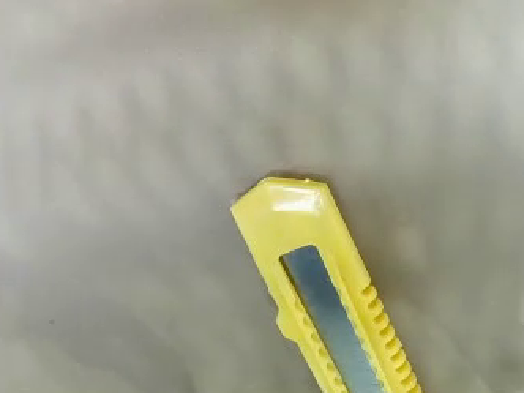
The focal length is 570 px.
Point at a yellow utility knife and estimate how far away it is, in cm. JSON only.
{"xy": [330, 311], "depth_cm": 13.7}
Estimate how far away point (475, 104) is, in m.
0.125
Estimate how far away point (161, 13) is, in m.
0.117
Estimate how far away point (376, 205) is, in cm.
13.4
